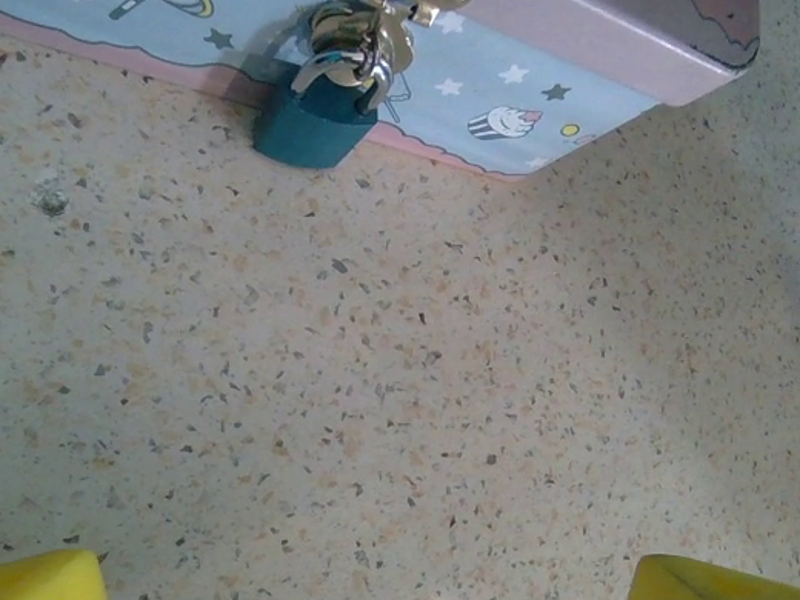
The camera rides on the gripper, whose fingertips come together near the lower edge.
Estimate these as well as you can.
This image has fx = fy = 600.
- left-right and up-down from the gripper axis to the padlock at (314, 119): Left 1.3 cm, up 6.0 cm.
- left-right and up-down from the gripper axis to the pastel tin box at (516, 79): Right 3.4 cm, up 6.9 cm.
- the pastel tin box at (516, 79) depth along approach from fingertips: 8.7 cm.
